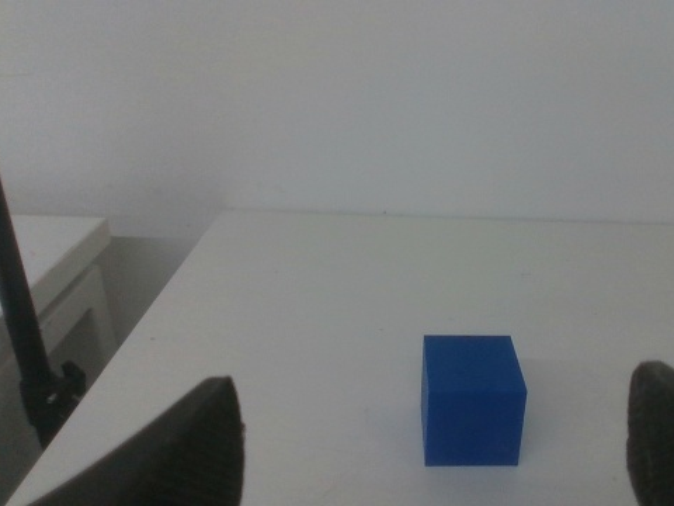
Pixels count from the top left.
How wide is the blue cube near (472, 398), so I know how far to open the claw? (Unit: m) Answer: 0.052m, roughly.
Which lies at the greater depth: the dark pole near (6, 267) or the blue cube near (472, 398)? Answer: Farther: the dark pole
